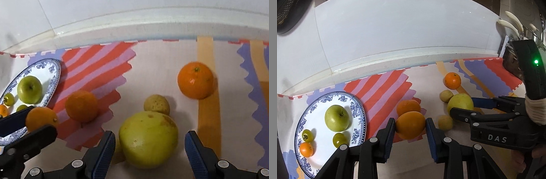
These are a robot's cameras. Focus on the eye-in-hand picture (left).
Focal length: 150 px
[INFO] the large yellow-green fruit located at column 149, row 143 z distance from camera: 10.3 cm
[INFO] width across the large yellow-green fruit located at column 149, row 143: 4.5 cm
